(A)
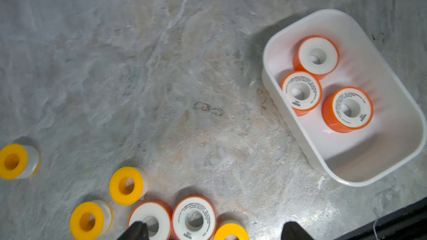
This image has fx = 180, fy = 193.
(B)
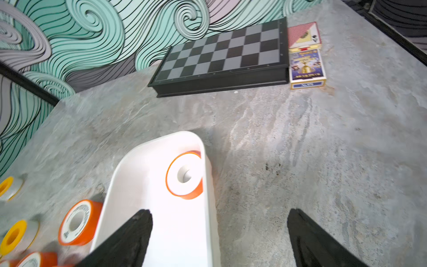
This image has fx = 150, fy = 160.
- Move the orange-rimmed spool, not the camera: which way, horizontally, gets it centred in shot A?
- Left.
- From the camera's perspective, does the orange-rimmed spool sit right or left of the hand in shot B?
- Left.
